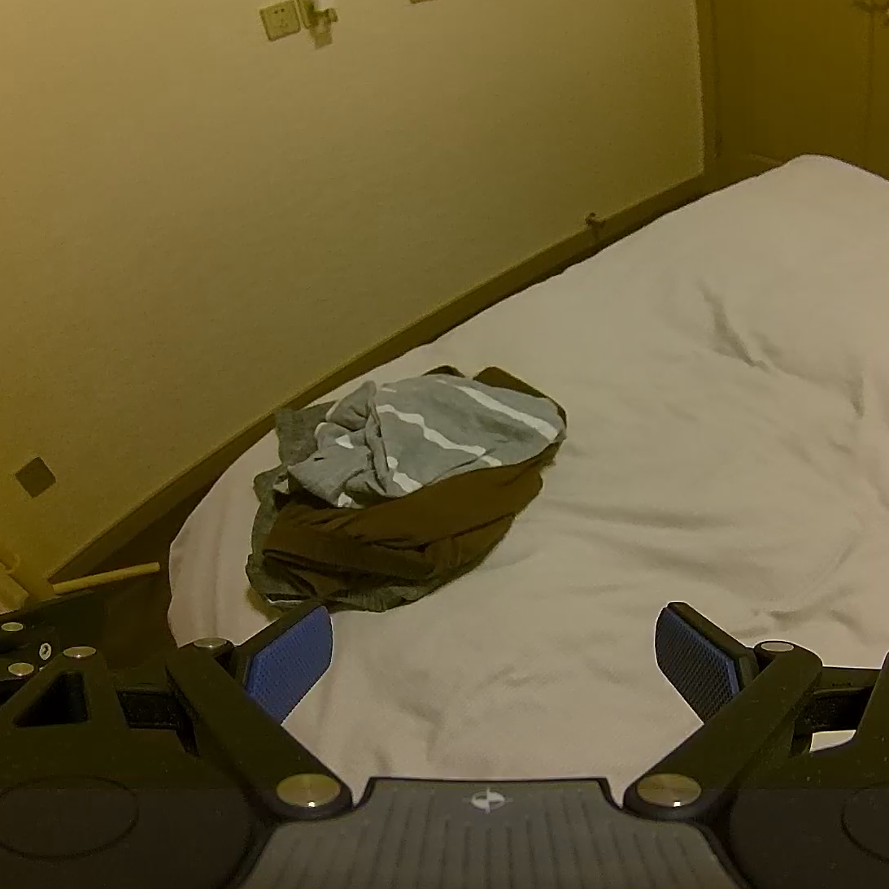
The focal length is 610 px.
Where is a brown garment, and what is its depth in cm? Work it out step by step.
Location: (429, 534)
Endpoints: (266, 563), (512, 518)
Span in pixels = sqrt((512 - 266)**2 + (563 - 518)**2) = 250 px
Physical span ~ 23.7 cm
Depth = focal length * physical span / span in pixels = 610 * 23.7 / 250 = 57.8 cm
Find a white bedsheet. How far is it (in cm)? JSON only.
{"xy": [854, 428], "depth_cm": 58.3}
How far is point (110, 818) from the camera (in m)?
0.04
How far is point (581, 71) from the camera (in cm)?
160.4
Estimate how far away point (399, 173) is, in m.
1.50
